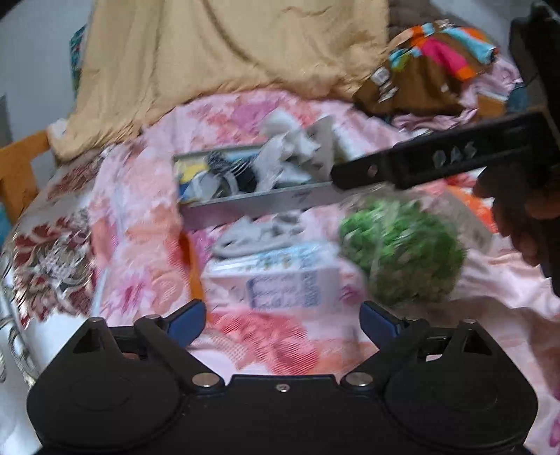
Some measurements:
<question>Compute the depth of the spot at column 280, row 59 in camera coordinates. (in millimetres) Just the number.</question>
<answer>693</answer>
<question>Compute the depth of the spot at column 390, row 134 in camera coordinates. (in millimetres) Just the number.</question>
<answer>520</answer>
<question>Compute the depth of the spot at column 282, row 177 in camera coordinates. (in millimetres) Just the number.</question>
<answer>325</answer>
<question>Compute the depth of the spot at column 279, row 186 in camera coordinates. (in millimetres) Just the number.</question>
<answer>328</answer>
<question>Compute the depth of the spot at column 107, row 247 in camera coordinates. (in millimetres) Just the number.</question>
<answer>184</answer>
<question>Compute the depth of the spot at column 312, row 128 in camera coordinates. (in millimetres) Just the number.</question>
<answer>350</answer>
